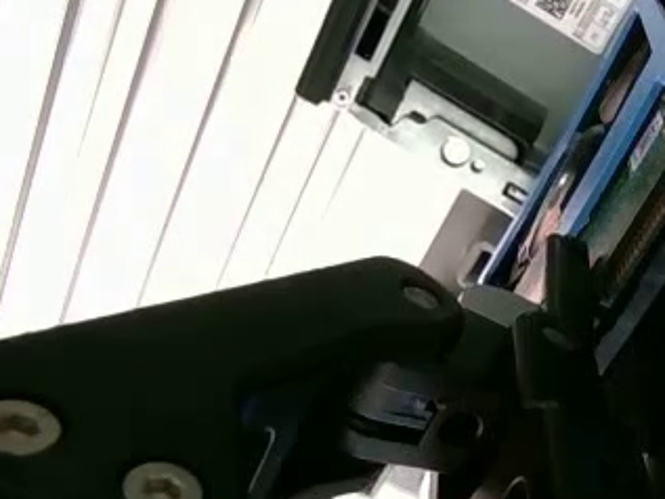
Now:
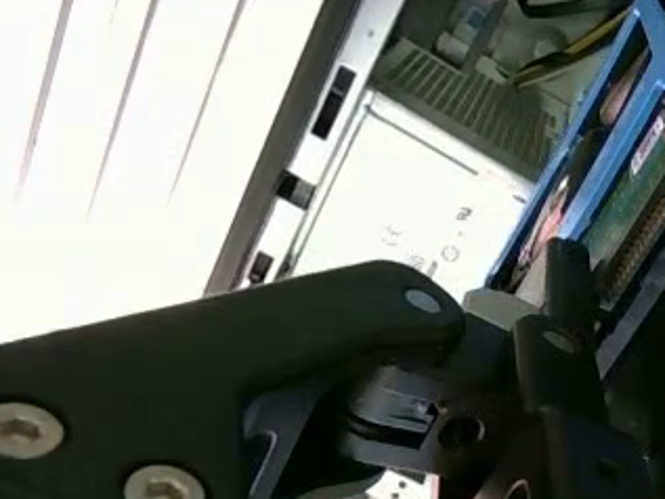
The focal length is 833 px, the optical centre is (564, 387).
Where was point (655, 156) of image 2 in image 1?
moved
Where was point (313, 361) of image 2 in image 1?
on the gripper
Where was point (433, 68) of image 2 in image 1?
out of view
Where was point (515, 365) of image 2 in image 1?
on the gripper
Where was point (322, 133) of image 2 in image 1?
out of view
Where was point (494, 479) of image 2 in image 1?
on the gripper
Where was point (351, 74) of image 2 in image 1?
out of view
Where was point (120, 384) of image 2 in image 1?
on the gripper
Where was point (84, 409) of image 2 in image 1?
on the gripper
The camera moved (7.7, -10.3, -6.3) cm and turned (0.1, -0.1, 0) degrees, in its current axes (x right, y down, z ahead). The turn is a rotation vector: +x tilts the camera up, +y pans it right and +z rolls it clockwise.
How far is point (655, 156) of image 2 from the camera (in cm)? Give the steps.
Match in image 1: it moved, so can't triangulate
Estimated depth ≈ 14.2 cm
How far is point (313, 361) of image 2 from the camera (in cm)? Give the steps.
Match in image 1: it moves with the camera, so can't triangulate
Estimated depth ≈ 9.2 cm
